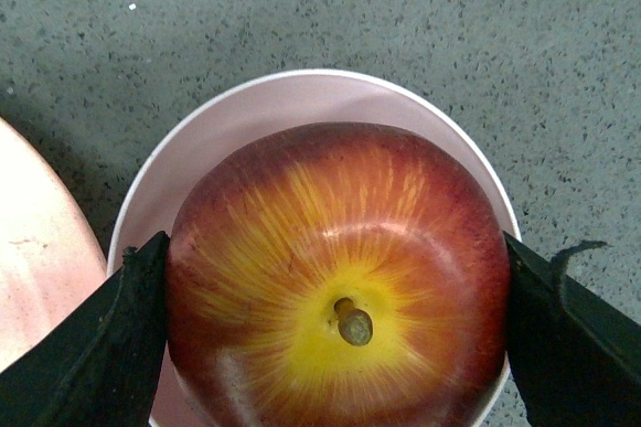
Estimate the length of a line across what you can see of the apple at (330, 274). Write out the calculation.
True size ~ 6.6 cm
Edge pixels: (167, 274), (508, 274)
Size in the image = 508 - 167 = 341 px
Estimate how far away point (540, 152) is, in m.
0.187
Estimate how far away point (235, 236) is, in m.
0.079
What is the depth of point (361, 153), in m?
0.082
